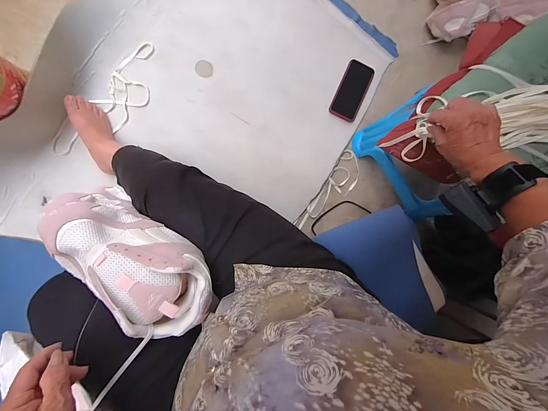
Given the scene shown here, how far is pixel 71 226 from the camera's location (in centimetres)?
33.4

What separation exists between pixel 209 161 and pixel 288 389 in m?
0.609

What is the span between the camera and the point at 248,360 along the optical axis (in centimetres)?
22.9

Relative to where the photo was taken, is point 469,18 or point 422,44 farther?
point 422,44

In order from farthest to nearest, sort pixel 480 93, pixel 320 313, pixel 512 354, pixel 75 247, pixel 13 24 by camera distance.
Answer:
pixel 13 24
pixel 480 93
pixel 75 247
pixel 320 313
pixel 512 354

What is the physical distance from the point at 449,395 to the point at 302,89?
73.4cm

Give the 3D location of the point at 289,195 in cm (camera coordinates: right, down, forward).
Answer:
(4.5, -2.7, 76.4)

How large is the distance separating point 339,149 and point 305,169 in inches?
4.42

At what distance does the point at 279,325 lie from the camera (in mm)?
269

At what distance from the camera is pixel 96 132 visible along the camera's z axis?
643mm

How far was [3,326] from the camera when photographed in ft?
2.236

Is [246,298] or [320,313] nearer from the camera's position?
[320,313]

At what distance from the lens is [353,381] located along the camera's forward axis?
0.188 metres

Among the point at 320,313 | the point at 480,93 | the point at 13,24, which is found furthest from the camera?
the point at 13,24

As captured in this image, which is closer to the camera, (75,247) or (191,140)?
(75,247)

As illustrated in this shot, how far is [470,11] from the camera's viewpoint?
2.291 ft

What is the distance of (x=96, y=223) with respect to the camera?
1.149ft

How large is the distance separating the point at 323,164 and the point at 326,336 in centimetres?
58.8

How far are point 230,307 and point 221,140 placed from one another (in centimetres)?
50.3

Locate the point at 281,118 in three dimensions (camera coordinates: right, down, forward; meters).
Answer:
(0.021, -0.245, 0.749)

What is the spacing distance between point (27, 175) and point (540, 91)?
44.65 inches

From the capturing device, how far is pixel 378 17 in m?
0.798

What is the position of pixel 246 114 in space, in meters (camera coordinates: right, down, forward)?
(-0.076, -0.252, 0.741)
